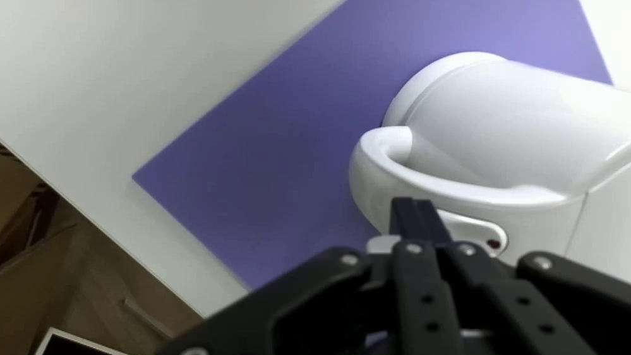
farthest of point x=195, y=62 and point x=284, y=238 ... point x=284, y=238
measured distance point x=211, y=90 to point x=228, y=134 (millimetres) ... 33
point x=278, y=62 depth estimate (millimetres) ... 313
camera depth of point x=563, y=63 (millimetres) ... 353
